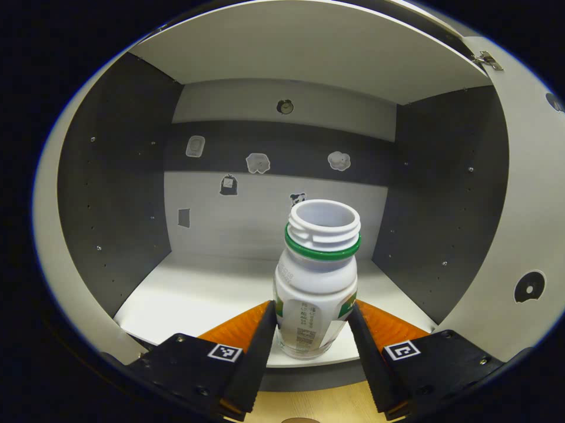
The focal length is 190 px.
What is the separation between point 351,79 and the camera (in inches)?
10.19

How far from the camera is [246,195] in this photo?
1.240 feet

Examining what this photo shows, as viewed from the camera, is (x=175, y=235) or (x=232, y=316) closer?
(x=232, y=316)

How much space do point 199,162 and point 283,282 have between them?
1.156 ft

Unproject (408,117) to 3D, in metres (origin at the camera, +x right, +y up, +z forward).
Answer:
(0.262, 0.240, 0.292)

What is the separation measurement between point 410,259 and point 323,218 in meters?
0.296

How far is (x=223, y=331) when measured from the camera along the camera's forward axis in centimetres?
8.9

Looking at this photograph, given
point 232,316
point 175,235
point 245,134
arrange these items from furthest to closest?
point 175,235
point 245,134
point 232,316

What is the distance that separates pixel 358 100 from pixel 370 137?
0.350 ft

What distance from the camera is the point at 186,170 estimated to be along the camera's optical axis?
0.357 metres

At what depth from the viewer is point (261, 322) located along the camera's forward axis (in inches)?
4.01

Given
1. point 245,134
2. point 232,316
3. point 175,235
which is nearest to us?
point 232,316

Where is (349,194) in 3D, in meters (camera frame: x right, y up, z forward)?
(0.143, 0.042, 0.385)

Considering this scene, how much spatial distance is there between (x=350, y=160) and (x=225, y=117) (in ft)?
0.928

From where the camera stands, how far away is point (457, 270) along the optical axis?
0.162 m

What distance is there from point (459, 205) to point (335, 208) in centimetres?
23.3

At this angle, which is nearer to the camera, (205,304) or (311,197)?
(205,304)

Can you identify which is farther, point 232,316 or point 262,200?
point 262,200

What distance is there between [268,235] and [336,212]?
31.8cm

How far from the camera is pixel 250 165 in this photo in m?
0.362

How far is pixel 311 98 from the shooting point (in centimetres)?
32.6

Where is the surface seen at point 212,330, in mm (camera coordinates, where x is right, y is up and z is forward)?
(-47, -82, 88)

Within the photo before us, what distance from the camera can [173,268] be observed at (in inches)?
13.22
